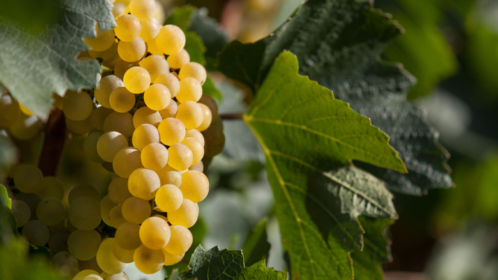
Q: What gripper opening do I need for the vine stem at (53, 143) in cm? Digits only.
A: 1
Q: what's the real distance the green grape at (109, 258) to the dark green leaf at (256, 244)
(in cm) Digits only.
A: 11
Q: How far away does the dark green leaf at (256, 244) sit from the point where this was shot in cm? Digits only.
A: 39
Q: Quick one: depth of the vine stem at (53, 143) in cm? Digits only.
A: 34
